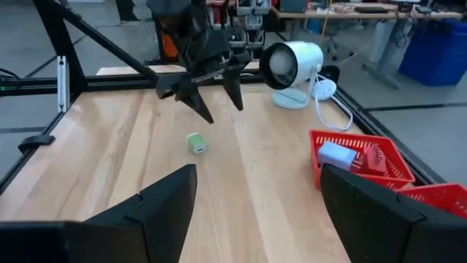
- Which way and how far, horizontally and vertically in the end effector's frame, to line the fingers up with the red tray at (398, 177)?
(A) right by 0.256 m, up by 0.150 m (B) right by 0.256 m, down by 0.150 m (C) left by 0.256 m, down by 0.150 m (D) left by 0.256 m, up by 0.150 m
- B
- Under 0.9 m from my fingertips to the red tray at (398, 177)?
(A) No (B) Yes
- B
